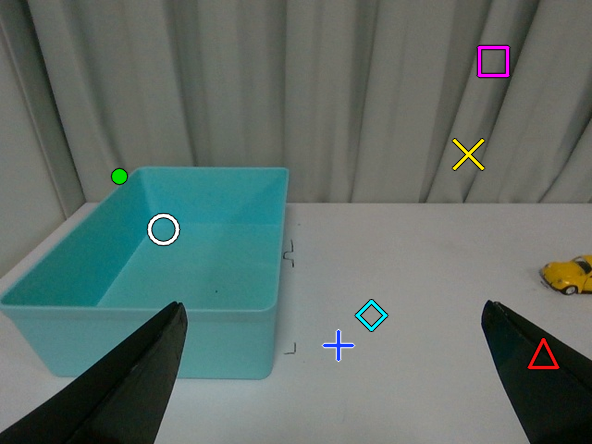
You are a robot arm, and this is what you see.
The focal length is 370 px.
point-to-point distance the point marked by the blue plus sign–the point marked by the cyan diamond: 67 millimetres
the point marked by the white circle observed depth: 626 millimetres
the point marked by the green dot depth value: 633 millimetres
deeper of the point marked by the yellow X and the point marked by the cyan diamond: the point marked by the yellow X
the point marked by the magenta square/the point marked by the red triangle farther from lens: the point marked by the magenta square
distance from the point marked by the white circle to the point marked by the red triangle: 614 millimetres
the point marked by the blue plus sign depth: 420 millimetres
